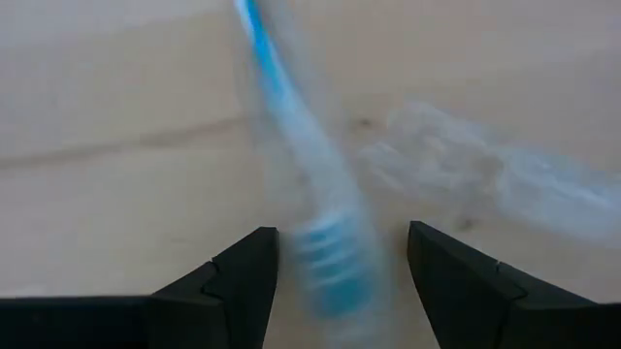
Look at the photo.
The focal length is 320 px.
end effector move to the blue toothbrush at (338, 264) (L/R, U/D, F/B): left: 0.2 centimetres, down: 0.9 centimetres, back: 0.6 centimetres
